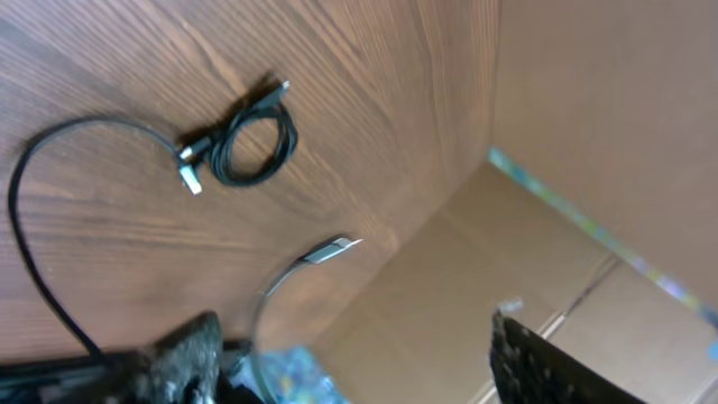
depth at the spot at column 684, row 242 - 72.5 cm
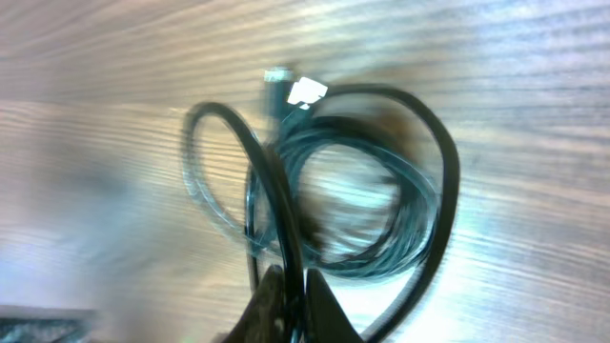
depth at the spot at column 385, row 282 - 22.0 cm
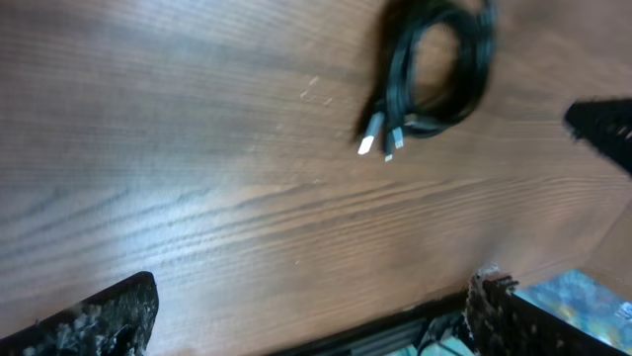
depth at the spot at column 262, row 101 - 20.6 cm
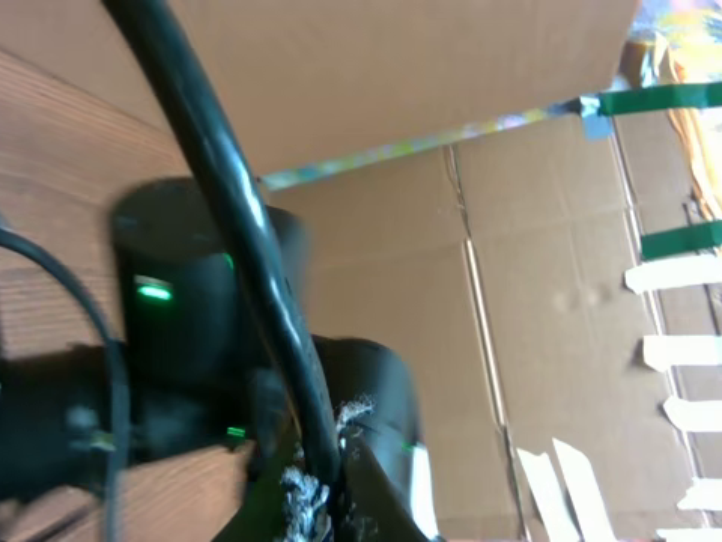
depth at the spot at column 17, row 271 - 51.4 cm
